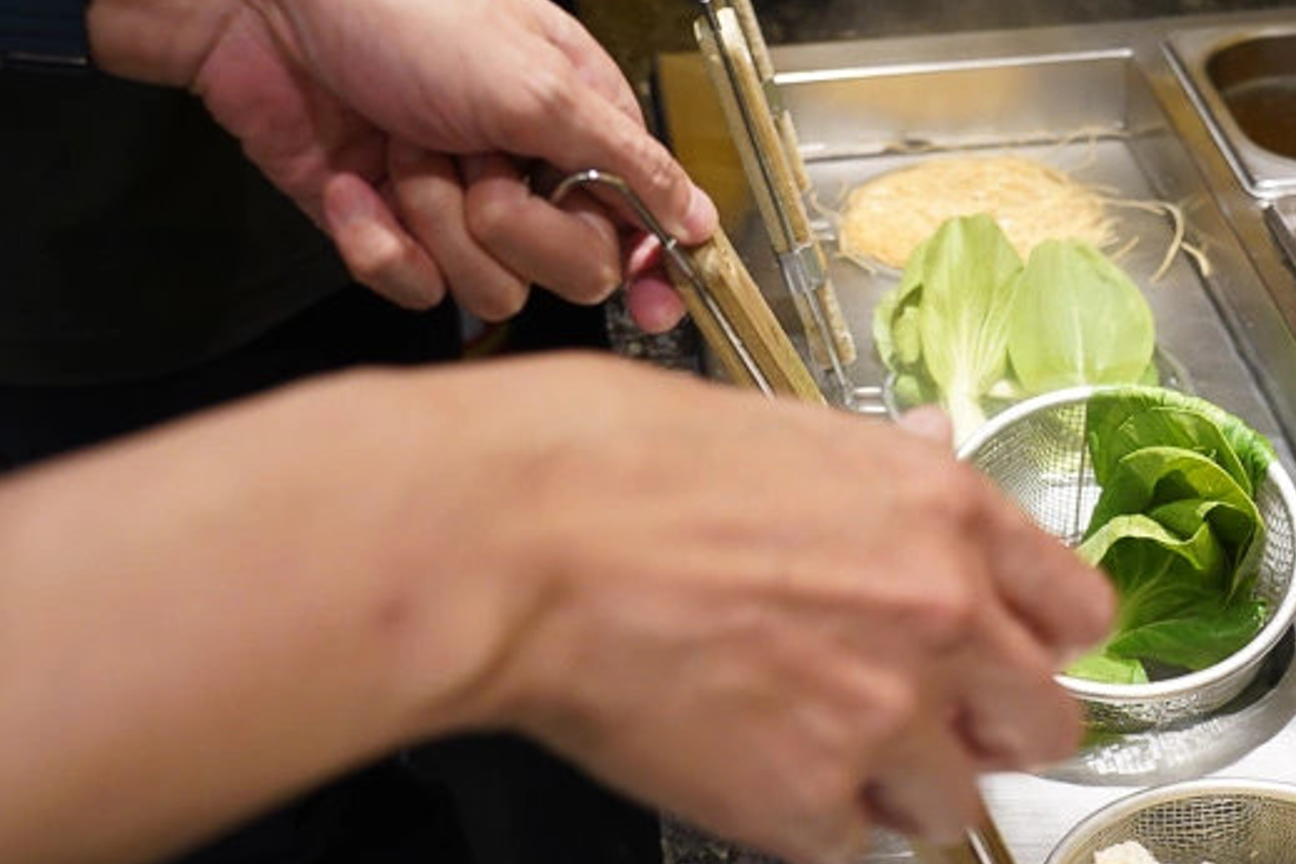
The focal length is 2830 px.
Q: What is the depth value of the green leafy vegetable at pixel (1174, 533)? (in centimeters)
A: 91.4 centimeters.
